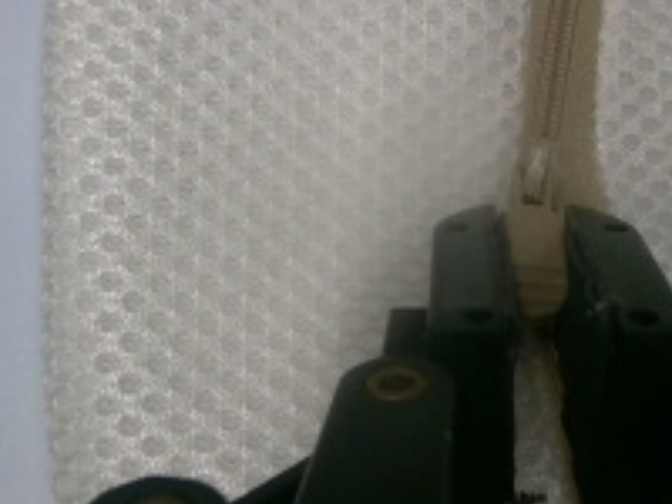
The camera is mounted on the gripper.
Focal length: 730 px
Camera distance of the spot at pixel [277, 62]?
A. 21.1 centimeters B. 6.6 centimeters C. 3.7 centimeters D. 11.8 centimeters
D
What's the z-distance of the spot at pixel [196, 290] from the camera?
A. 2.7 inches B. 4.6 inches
B
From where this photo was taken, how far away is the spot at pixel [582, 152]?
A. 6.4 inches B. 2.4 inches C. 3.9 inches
C
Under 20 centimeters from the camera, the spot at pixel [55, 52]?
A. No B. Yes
B
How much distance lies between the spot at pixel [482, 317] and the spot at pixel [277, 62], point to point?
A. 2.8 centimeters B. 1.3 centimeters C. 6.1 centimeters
C
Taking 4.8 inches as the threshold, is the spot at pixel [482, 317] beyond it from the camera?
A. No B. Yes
A
